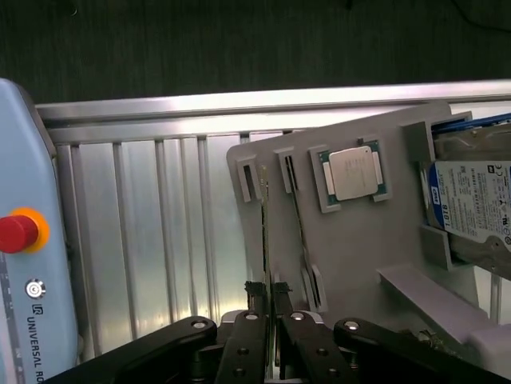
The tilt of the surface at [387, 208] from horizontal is 0 degrees.
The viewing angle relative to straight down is 5 degrees.
